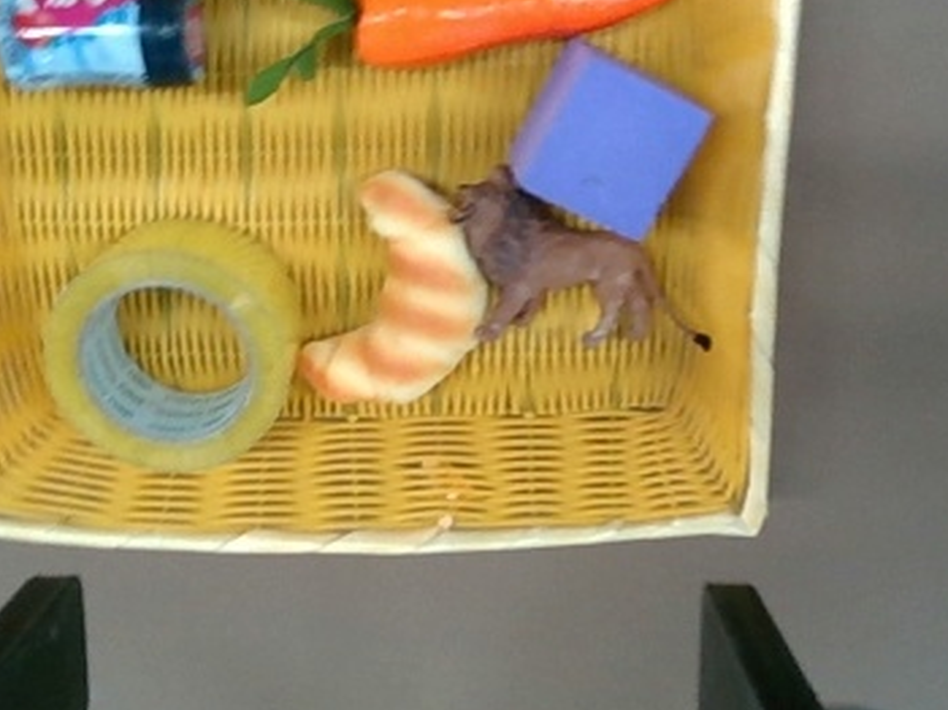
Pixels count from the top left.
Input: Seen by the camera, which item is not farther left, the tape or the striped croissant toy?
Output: The striped croissant toy.
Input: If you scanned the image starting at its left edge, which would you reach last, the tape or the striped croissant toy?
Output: The striped croissant toy.
